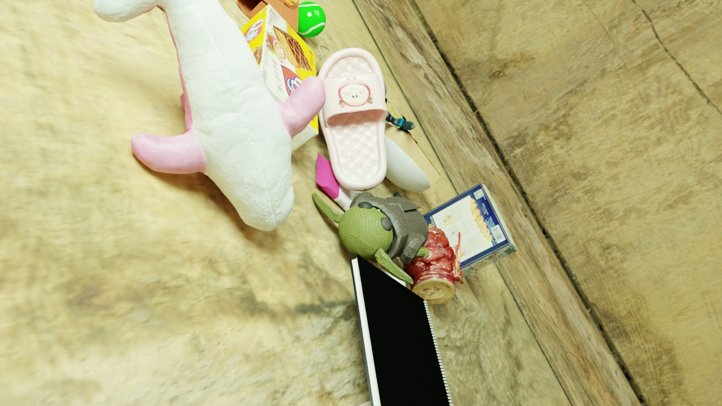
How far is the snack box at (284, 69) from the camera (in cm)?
72.9
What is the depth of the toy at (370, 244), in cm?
70.9
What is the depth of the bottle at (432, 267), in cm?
83.2
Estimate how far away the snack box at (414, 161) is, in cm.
103.0
